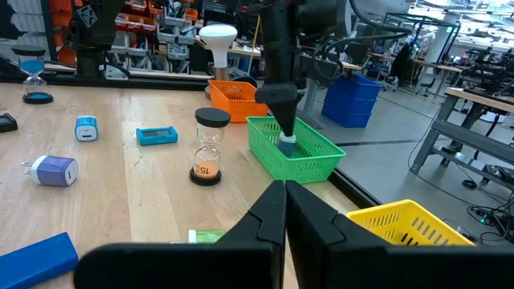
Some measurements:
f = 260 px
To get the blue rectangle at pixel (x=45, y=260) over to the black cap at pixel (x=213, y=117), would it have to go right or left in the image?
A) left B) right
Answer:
B
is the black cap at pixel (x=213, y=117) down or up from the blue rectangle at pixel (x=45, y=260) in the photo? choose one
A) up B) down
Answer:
A
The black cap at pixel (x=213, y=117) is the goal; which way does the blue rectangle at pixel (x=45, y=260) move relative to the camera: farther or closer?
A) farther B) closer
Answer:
A
